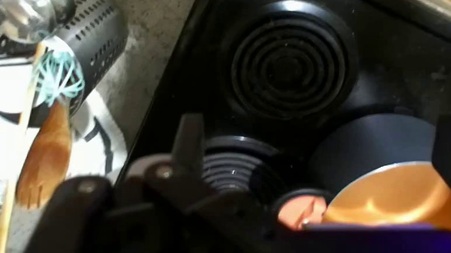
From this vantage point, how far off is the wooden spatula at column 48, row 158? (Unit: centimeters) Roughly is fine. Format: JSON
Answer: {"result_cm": 41}
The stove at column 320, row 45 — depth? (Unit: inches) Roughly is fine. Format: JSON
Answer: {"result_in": 22}
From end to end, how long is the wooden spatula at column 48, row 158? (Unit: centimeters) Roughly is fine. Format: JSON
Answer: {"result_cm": 11}
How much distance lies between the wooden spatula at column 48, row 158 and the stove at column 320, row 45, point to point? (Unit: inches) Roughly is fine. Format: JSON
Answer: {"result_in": 14}
